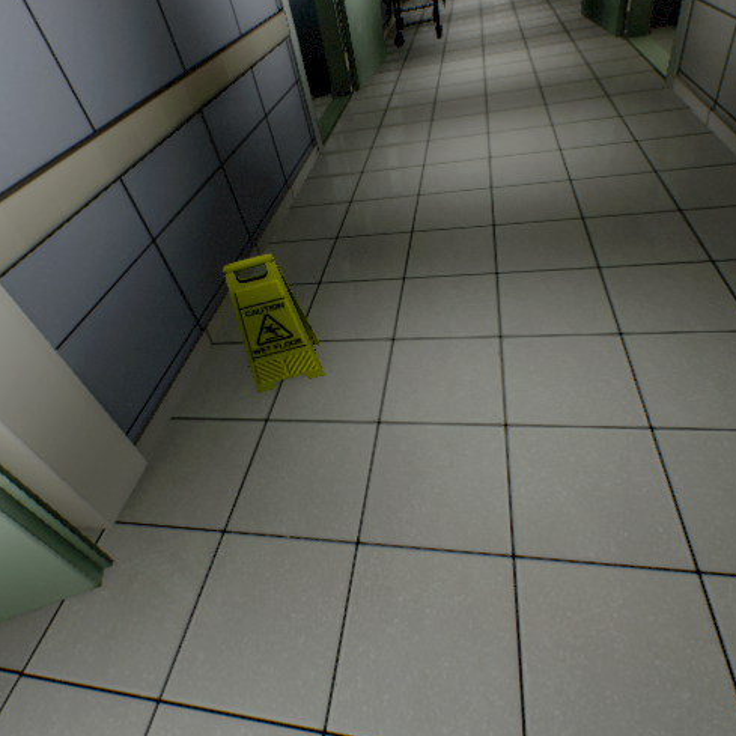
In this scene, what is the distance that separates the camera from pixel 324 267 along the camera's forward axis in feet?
9.54

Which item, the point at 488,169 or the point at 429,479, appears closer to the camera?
the point at 429,479

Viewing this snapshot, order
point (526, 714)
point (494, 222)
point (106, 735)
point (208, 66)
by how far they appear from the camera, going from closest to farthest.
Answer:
1. point (526, 714)
2. point (106, 735)
3. point (208, 66)
4. point (494, 222)

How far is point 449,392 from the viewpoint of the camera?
2053 mm

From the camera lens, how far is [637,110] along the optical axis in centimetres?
368

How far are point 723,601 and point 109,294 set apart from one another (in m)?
2.25

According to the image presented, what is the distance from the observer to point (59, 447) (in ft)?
5.39

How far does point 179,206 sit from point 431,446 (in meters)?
1.65

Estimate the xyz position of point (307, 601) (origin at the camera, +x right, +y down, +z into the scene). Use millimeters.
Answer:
(-190, 723, 1574)

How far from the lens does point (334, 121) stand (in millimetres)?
4759

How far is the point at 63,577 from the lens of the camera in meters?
1.61

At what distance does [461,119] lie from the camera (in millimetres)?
4223

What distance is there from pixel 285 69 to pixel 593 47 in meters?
3.64

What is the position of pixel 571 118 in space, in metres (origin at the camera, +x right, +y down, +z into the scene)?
(1.66, -2.05, 3.81)

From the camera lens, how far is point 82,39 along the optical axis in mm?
1701

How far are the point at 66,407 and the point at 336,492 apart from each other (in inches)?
39.0

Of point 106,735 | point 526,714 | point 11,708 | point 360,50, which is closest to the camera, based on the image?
point 526,714

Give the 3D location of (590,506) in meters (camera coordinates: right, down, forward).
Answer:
(0.72, 0.44, 1.62)

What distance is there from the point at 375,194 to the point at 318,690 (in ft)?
9.86

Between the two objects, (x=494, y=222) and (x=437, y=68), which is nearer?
(x=494, y=222)

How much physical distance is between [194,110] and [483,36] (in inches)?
221

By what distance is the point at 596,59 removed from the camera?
186 inches

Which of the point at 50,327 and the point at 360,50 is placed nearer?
the point at 50,327
